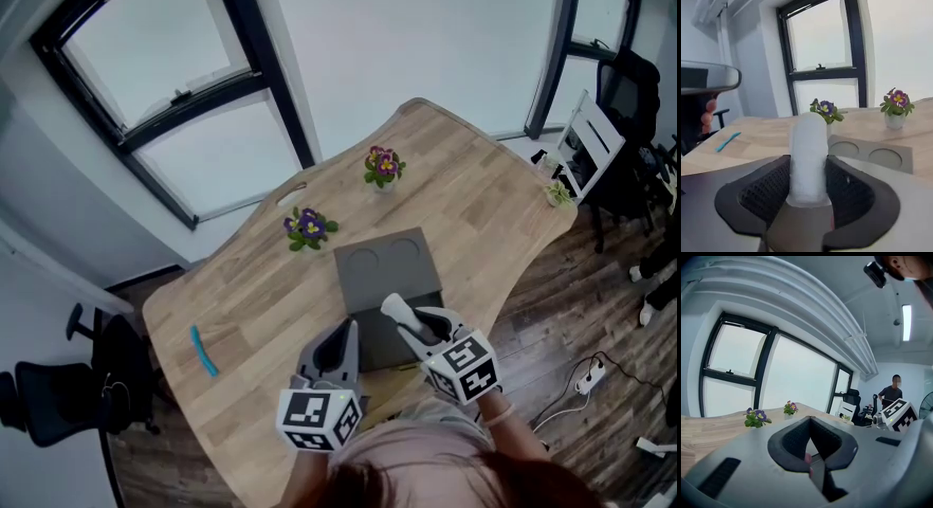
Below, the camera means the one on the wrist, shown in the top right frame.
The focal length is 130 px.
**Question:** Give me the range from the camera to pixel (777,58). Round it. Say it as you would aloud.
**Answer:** one hundred twenty-nine centimetres

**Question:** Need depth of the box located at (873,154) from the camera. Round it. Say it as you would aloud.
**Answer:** thirty-one centimetres

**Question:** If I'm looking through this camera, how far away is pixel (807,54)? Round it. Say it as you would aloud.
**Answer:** one hundred twenty-five centimetres

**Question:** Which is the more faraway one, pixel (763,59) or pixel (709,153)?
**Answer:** pixel (763,59)

